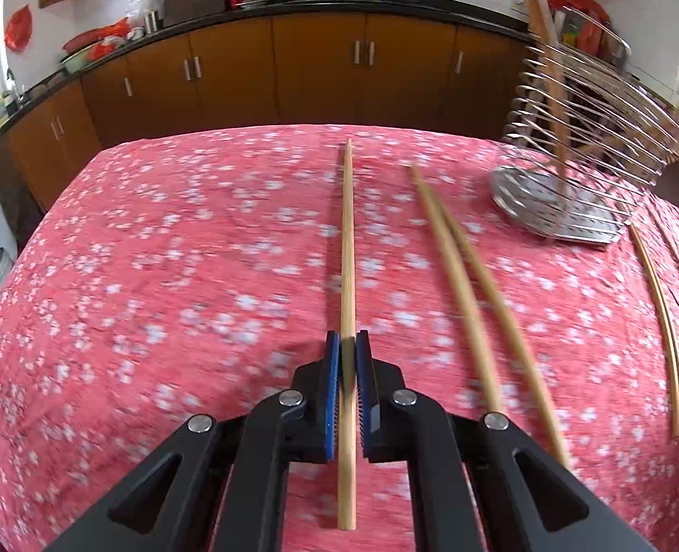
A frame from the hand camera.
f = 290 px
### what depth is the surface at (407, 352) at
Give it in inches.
Looks like 5.0 in.

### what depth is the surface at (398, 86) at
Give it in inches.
Looks like 41.3 in.

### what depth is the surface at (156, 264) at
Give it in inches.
Looks like 6.2 in.

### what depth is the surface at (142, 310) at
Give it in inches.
Looks like 5.4 in.

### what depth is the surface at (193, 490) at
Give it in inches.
Looks like 1.7 in.

